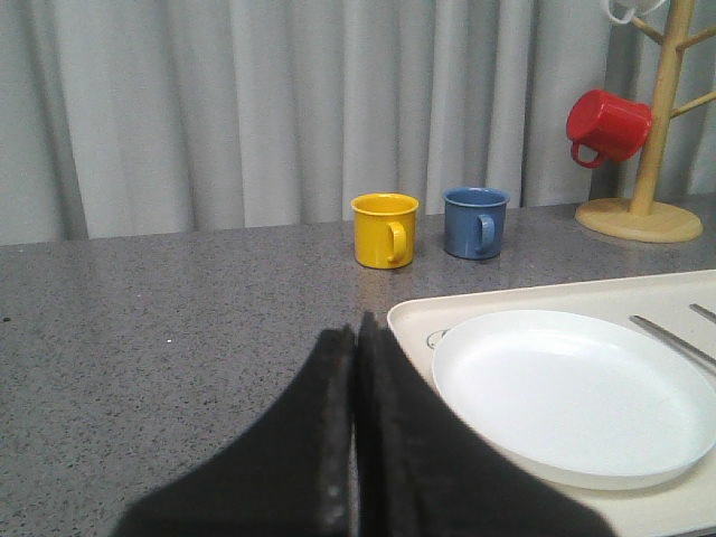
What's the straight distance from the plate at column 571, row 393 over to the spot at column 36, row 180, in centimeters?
About 65.6 centimeters
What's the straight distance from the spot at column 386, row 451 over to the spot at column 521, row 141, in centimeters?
About 77.6 centimeters
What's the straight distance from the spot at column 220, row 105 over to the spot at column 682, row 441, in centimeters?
About 61.1 centimeters
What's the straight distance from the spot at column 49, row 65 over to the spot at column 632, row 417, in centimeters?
About 71.1 centimeters
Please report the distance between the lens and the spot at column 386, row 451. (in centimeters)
About 7.3 centimeters
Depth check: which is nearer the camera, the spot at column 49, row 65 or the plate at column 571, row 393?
The plate at column 571, row 393
